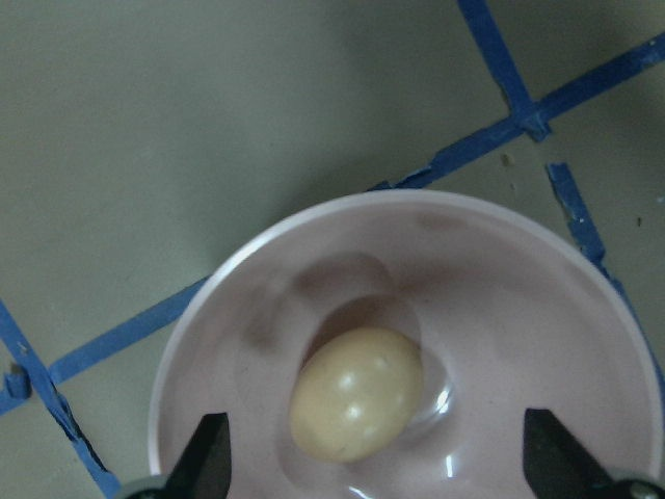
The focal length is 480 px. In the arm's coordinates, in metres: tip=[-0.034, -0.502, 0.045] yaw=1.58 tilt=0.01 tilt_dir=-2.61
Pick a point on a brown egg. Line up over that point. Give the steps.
Brown egg: pixel (355, 393)
Going straight down, the gripper lands at: (370, 407)
Error right in the image ≈ -0.005 m
Error up in the image ≈ 0.005 m
Image right, in the arm's axes = (cos(yaw), sin(yaw)) = (cos(1.58), sin(1.58)) = (-0.009, 1.000)
Image up, in the arm's axes = (-sin(yaw), cos(yaw)) = (-1.000, -0.009)
Move = error right · image right + error up · image up = -0.005 · (-0.009, 1.000) + 0.005 · (-1.000, -0.009) = (-0.005, -0.005) m
Target = tip + move = (-0.034, -0.502) + (-0.005, -0.005) = (-0.039, -0.507) m
Length of the move = √((-0.005)² + (-0.005)²) = 0.007 m
Lined up before the move (within 0.02 m)? 0.007 < 0.02, so yes
